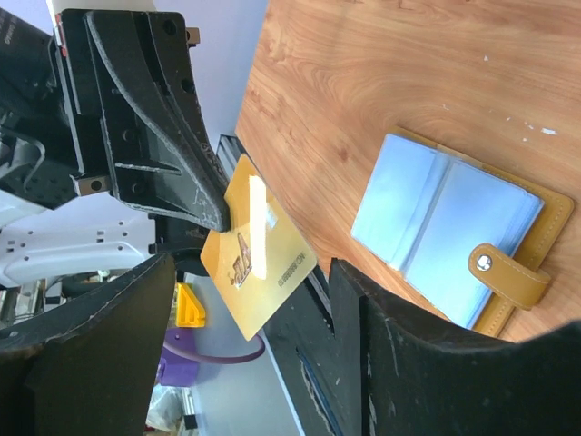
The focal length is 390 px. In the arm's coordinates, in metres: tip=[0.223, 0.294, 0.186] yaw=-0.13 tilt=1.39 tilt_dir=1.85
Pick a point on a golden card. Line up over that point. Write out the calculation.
Golden card: at (257, 250)
Spot straight below the gripper: (269, 263)
Offset right in the image ≈ -0.007 m
Offset up in the image ≈ 0.007 m
Image right, in the arm's axes = (cos(yaw), sin(yaw)) = (cos(-0.13), sin(-0.13)) = (0.992, -0.130)
Image up, in the arm's axes = (-sin(yaw), cos(yaw)) = (0.130, 0.992)
Move = offset right · image right + offset up · image up = -0.007 · (0.992, -0.130) + 0.007 · (0.130, 0.992) = (-0.006, 0.008) m
New position = tip + move = (0.223, 0.294) + (-0.006, 0.008) = (0.217, 0.302) m
Length of the move = √((-0.006)² + 0.008²) = 0.010 m
Lined up before the move (within 0.02 m)? 0.010 < 0.02, so yes
